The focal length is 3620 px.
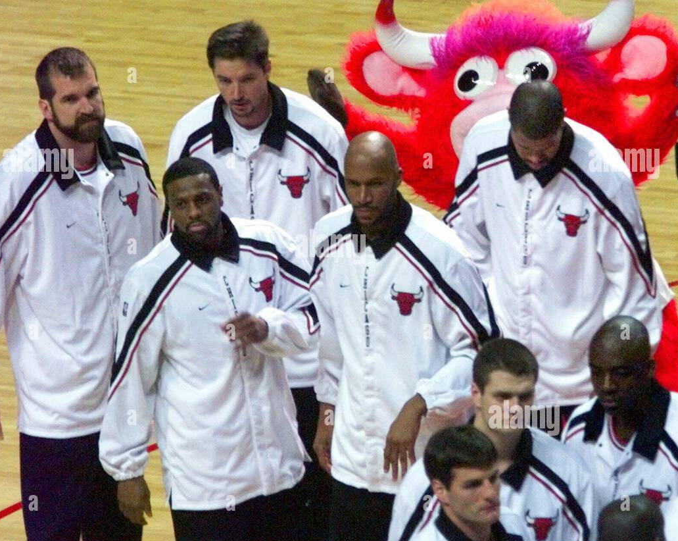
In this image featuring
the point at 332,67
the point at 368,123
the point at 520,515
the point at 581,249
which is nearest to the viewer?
the point at 520,515

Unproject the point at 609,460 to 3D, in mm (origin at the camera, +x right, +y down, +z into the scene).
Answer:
(665, 465, 8891)

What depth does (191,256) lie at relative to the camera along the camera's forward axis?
9.32 meters

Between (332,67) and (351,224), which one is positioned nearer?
(351,224)

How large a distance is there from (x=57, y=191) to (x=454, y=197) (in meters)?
1.97

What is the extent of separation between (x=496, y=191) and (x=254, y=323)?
1455 millimetres

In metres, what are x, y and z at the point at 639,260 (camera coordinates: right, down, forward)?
(0.84, -0.03, 10.08)

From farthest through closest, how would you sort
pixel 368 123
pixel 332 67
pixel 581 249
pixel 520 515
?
pixel 332 67
pixel 368 123
pixel 581 249
pixel 520 515

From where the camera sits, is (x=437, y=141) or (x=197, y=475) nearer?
(x=197, y=475)

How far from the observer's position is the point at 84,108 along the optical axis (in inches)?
388

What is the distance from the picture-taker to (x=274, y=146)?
10633 millimetres

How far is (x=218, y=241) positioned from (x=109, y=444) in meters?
0.60

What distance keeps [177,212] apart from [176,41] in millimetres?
11744

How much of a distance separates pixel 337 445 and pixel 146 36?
11.7 m

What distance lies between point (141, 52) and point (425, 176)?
802cm

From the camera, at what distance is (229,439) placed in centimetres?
936

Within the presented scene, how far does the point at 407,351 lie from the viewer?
30.7 feet

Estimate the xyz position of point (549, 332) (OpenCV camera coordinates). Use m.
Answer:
(0.60, 0.18, 10.31)

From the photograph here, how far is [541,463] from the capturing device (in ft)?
28.1

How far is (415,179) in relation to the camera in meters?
12.8

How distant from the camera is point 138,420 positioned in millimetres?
9318

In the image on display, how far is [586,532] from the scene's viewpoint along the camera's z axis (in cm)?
846
